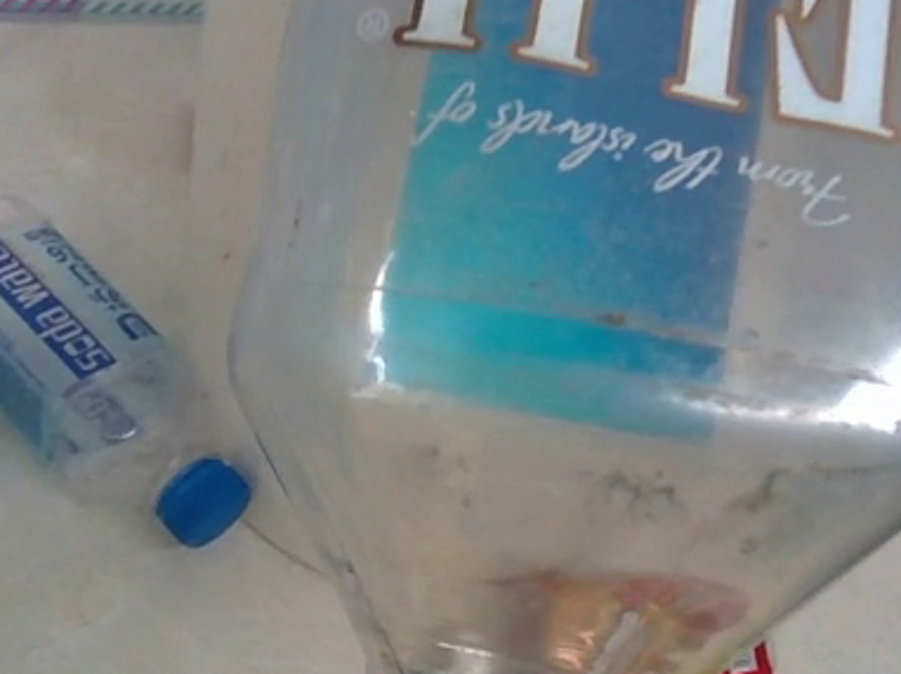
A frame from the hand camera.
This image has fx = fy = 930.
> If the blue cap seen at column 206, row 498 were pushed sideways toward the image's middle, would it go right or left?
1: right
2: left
1
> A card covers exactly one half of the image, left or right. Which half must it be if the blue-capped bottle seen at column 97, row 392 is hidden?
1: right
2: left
2
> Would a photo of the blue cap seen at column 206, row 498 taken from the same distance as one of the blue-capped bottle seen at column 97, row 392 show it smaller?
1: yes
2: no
1
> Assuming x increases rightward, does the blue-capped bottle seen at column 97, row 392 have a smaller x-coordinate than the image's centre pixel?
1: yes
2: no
1
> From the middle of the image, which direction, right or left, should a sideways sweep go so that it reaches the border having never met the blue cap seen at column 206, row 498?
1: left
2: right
2
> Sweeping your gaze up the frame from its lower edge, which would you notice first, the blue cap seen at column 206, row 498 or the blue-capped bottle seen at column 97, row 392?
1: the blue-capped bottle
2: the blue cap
2
